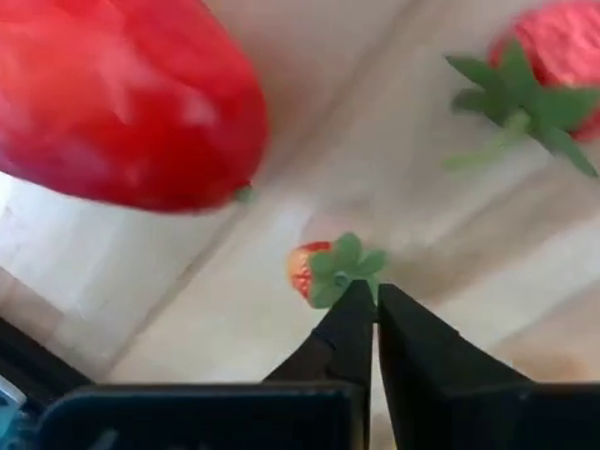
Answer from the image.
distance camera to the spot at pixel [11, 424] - 21.0 centimeters
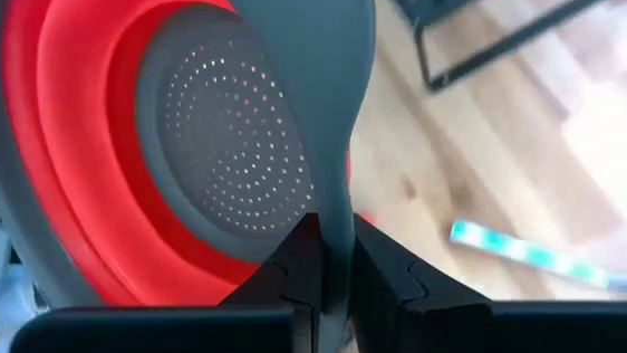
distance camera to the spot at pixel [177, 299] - 17.0 centimeters
